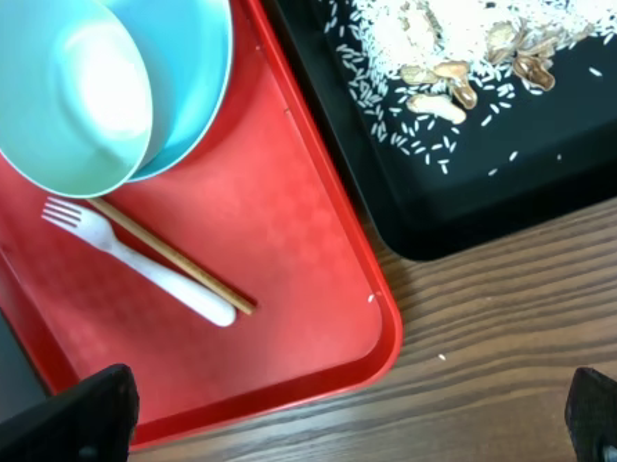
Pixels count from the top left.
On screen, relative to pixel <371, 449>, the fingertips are higher.
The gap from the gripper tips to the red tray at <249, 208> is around 8.9 inches.
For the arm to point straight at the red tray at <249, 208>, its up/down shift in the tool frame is 1.8 inches down.
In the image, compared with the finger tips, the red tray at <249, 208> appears higher.
